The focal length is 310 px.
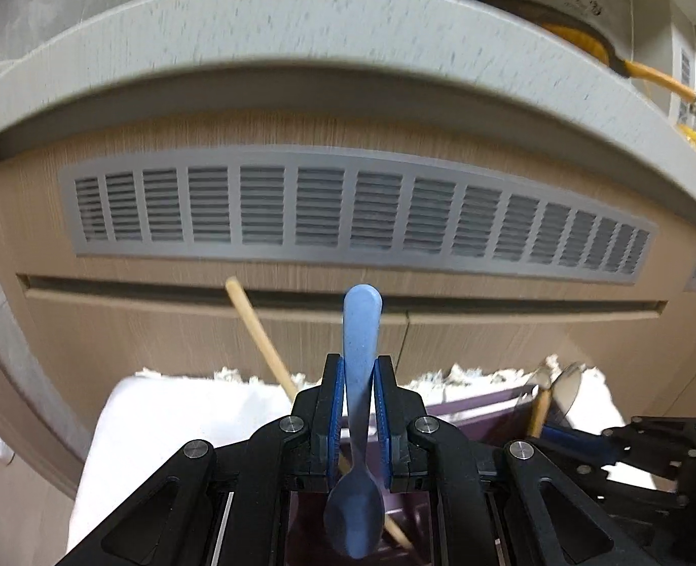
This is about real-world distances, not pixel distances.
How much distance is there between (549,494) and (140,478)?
0.930ft

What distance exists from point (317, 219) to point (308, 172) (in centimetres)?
3.3

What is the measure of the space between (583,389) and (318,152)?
1.300 ft

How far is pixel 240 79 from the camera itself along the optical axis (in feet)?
0.487

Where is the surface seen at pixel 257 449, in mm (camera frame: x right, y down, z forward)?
(-23, 41, 68)

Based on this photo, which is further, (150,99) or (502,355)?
(502,355)

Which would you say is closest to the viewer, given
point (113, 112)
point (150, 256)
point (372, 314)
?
point (372, 314)

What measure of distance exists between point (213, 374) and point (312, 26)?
29.7 cm

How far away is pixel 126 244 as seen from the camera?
0.654ft

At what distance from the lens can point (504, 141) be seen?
0.580 feet

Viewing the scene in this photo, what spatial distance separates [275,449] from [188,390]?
250 mm

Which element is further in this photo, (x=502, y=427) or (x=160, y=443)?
(x=160, y=443)

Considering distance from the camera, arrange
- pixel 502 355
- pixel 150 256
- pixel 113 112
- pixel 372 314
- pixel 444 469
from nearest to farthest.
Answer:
pixel 444 469 → pixel 372 314 → pixel 113 112 → pixel 150 256 → pixel 502 355

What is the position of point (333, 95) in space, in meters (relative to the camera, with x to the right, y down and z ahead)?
(-0.009, -0.110, 0.160)

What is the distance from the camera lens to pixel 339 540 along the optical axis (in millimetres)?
90

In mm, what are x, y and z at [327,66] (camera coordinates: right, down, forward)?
(-12, -117, 139)

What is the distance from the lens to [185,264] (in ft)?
0.701

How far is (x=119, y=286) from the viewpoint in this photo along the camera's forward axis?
0.234 metres

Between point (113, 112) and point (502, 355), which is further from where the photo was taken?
point (502, 355)

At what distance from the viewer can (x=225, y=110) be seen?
6.22 inches

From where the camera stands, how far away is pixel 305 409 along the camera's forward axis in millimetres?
90

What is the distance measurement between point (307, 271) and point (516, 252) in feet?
0.545

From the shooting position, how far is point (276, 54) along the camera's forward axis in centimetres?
12.5
